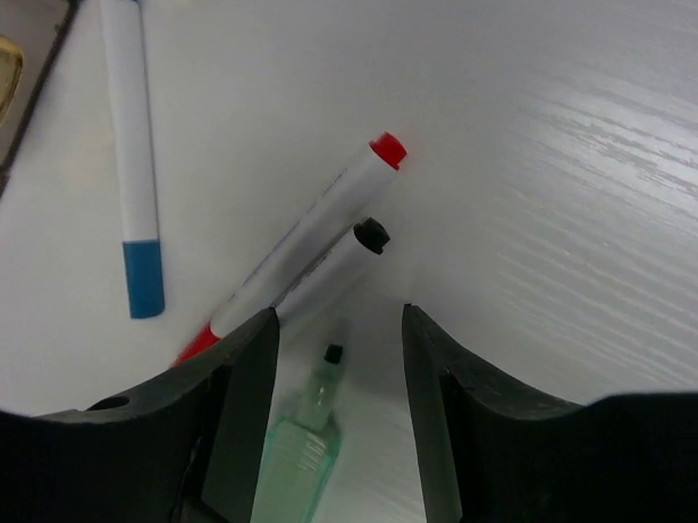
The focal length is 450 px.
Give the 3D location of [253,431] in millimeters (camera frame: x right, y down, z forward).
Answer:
(-24, 42, 112)

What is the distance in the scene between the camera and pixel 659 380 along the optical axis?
0.13 meters

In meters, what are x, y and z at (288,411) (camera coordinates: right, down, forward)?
(-0.022, 0.056, 0.167)

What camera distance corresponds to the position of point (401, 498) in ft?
0.53

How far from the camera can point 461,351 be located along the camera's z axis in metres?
0.10

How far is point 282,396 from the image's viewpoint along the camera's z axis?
0.17 meters

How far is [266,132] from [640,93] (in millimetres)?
117

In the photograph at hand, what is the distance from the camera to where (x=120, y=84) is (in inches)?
6.49

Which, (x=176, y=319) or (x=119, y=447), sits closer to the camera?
(x=119, y=447)

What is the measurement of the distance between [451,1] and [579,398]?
0.13 metres

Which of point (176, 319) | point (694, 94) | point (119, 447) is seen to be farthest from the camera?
point (176, 319)

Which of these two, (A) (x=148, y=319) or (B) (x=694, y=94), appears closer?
(B) (x=694, y=94)

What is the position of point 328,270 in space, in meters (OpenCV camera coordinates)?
(-0.007, 0.003, 0.156)

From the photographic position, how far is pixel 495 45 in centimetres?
13.5

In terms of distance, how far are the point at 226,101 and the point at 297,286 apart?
71 millimetres

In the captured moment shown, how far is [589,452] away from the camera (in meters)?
0.04

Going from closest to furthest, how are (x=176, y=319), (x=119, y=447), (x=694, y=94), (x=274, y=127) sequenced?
(x=119, y=447), (x=694, y=94), (x=274, y=127), (x=176, y=319)

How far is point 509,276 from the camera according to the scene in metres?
0.14

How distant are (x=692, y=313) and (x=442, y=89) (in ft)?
0.33

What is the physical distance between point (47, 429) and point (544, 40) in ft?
0.49

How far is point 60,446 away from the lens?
0.150 ft

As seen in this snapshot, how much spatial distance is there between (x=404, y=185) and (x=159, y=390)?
97 millimetres

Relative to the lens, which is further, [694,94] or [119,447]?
[694,94]
